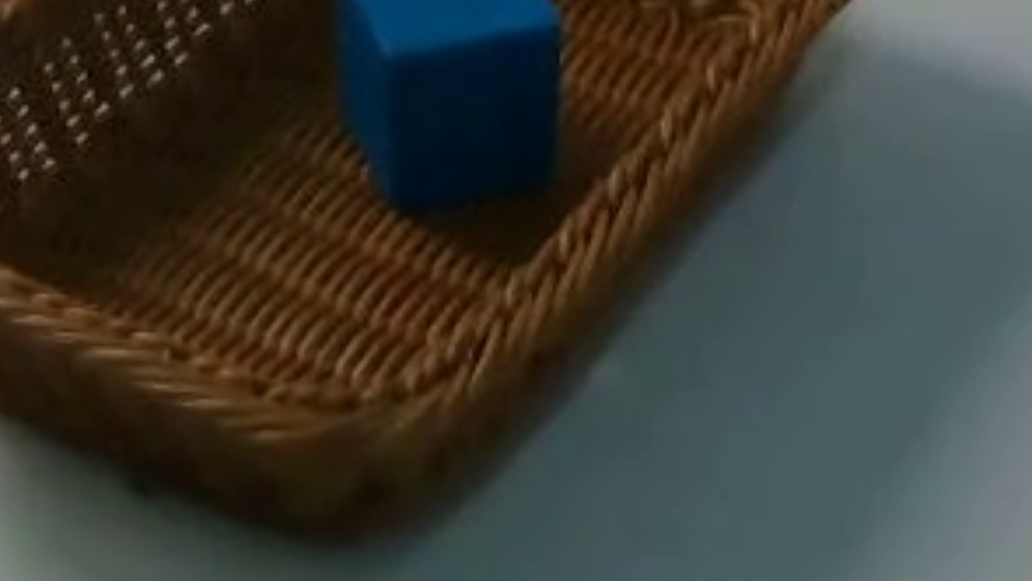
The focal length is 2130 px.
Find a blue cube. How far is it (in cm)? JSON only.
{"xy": [449, 29], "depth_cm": 55.4}
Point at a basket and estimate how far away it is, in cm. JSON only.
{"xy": [99, 180], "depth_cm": 59.9}
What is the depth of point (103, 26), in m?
0.59
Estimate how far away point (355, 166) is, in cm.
60.4
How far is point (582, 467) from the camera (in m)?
0.54
